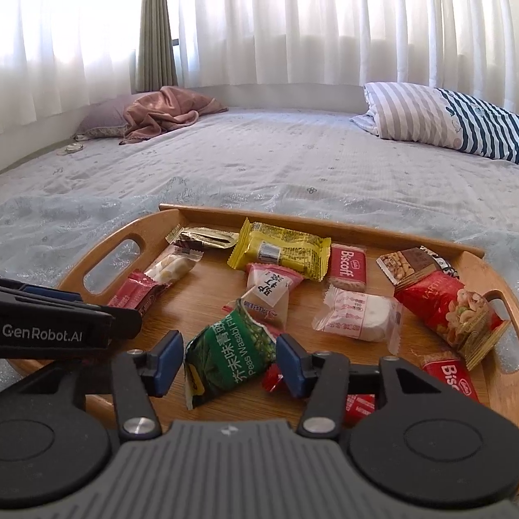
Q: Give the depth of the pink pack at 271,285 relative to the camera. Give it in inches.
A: It's about 8.2in away.
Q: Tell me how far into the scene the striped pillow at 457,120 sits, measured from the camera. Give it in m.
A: Its depth is about 0.738m.
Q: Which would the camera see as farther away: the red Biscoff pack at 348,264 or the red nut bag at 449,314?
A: The red Biscoff pack is further.
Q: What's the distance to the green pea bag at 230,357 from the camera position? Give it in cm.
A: The camera is 16.6cm from the green pea bag at 230,357.
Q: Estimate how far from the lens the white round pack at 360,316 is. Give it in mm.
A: Estimated at 185mm.
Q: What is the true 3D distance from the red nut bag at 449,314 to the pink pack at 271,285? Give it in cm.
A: roughly 12.6cm
